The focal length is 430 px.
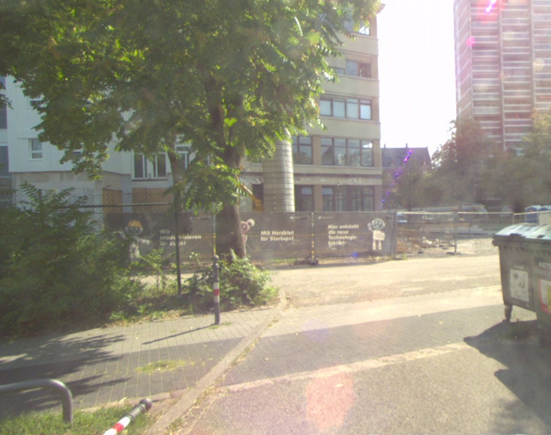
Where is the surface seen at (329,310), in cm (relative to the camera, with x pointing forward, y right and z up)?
(829, 113, -178)

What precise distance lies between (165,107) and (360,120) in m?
34.2

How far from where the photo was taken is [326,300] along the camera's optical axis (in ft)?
30.9

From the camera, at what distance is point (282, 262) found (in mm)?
17584

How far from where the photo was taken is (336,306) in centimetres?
870

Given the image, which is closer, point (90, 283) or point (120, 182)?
point (90, 283)

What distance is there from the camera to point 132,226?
1625 centimetres

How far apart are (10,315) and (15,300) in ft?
0.68

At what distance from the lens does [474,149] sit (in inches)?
1718

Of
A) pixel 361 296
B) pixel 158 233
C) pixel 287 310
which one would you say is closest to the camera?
pixel 287 310

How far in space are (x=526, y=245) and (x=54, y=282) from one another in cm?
666

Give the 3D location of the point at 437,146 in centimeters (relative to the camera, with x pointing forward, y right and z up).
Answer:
(4840, 1946, 850)

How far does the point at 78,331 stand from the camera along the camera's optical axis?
741cm

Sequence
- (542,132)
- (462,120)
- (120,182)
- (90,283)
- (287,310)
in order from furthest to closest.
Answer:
1. (462,120)
2. (120,182)
3. (542,132)
4. (287,310)
5. (90,283)

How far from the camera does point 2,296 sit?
6854 mm

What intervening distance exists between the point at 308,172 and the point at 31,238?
29.7 metres

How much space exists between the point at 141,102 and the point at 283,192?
16.8 metres

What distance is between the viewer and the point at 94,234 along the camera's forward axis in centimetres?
848

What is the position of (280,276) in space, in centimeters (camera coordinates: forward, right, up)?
(1428, 36, -190)

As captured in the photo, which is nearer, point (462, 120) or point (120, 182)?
point (120, 182)

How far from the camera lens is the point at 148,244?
1628 centimetres

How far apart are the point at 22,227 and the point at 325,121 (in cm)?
3138

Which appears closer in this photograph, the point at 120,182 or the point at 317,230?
the point at 317,230
